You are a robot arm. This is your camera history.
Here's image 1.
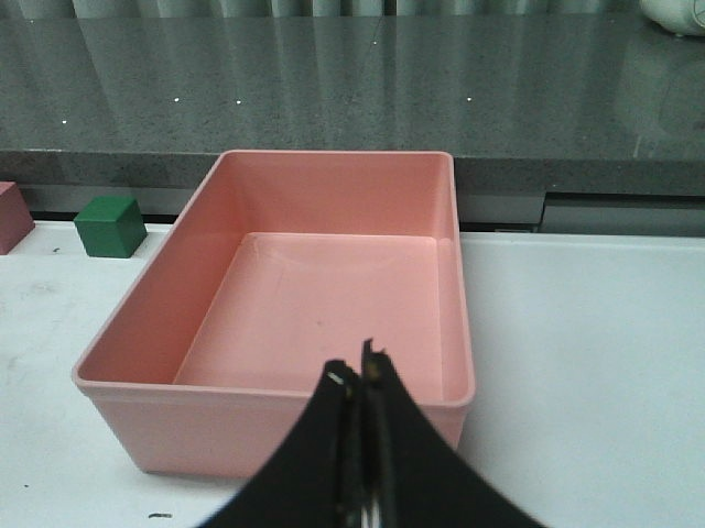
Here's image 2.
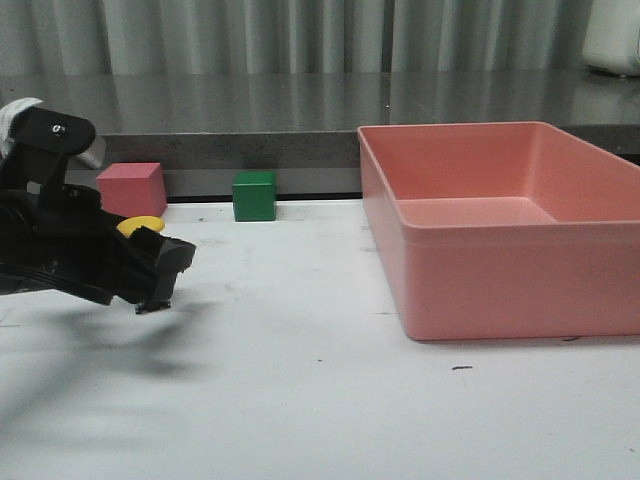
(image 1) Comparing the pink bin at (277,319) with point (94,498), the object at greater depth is the pink bin at (277,319).
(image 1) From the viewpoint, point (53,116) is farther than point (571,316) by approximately 7.2 inches.
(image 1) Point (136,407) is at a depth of 13.1 inches.
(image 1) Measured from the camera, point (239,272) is 22.1 inches away.
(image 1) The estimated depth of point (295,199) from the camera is 23.1 inches.
